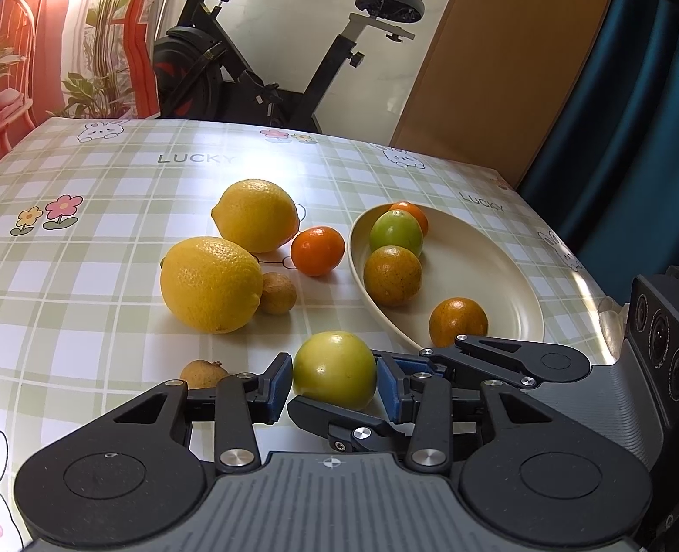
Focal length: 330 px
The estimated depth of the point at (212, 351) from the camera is 18.5 centimeters.
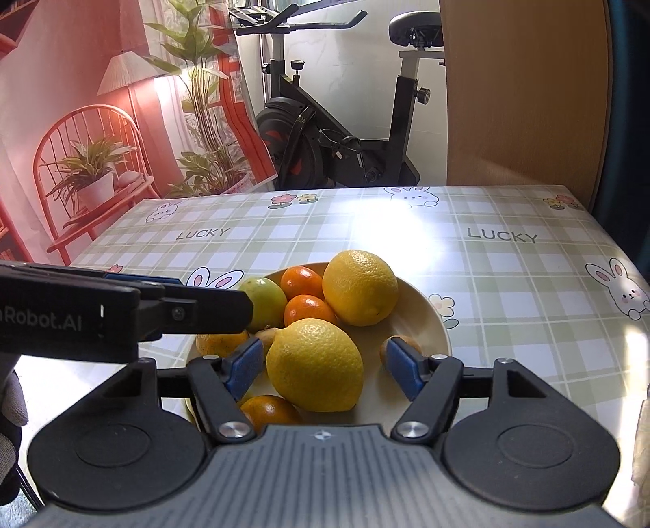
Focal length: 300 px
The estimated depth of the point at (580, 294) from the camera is 20.9 centimeters.
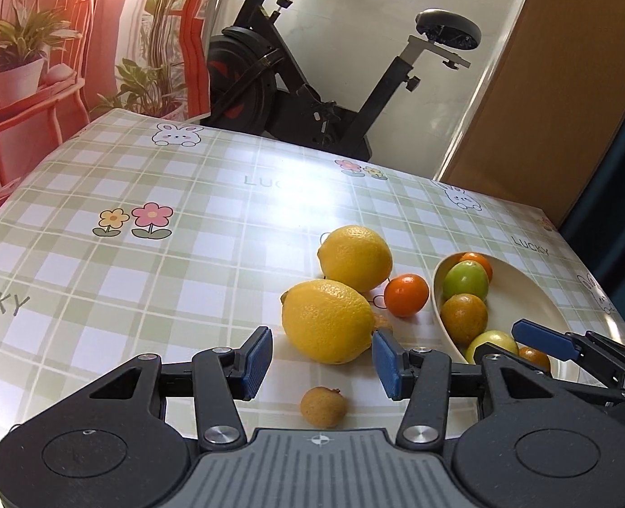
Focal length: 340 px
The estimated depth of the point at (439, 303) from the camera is 29.1 centimeters.
